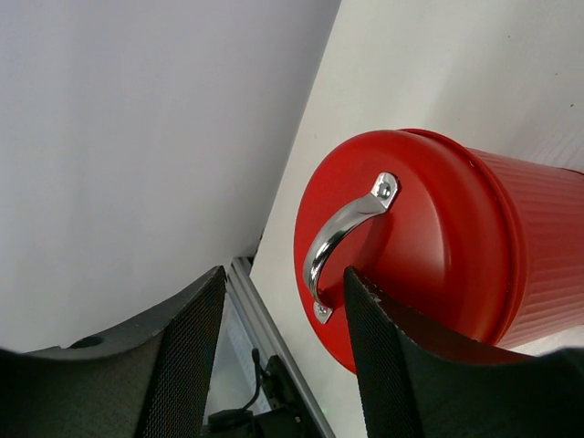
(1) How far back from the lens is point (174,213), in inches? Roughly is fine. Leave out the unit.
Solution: 22
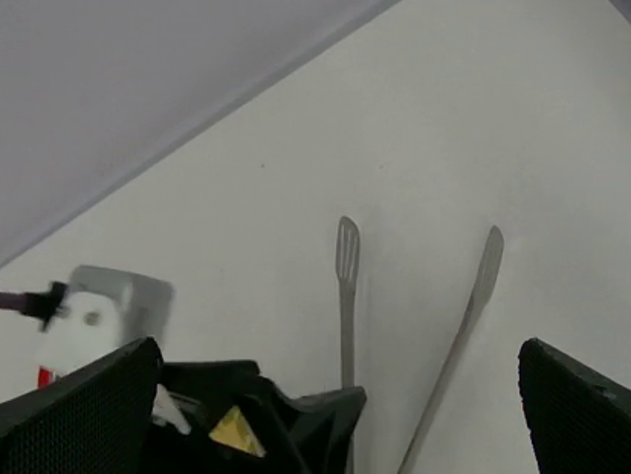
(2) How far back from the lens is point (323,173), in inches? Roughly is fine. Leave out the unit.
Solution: 23
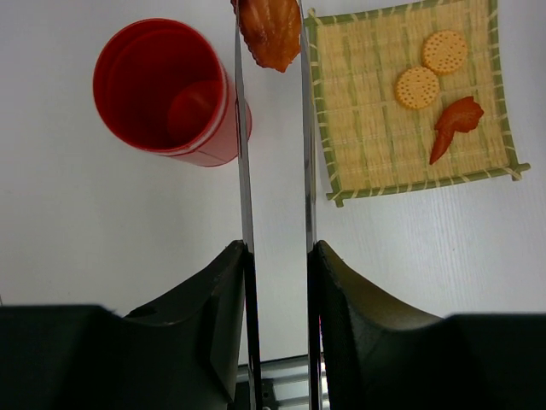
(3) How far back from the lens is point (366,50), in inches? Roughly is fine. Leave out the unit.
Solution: 15
